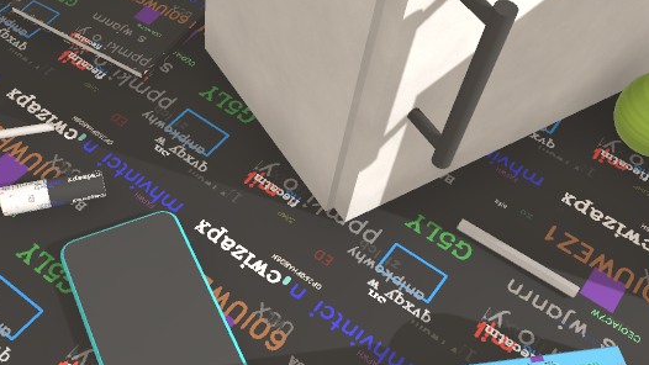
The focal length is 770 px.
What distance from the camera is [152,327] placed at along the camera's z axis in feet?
1.423

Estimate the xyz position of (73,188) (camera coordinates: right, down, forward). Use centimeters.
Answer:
(-15.9, 0.3, 47.2)

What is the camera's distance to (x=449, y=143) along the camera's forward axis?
414 millimetres

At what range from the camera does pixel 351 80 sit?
414mm

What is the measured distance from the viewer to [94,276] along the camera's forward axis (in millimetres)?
447

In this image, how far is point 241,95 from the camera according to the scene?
556 mm

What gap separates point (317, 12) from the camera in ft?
1.365

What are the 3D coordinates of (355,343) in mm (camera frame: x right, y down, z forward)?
(18, 95, 455)

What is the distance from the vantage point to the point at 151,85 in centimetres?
55.3

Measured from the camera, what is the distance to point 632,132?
547mm

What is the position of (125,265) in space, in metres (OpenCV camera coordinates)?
(-0.121, 0.051, 0.455)

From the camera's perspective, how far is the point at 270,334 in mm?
451
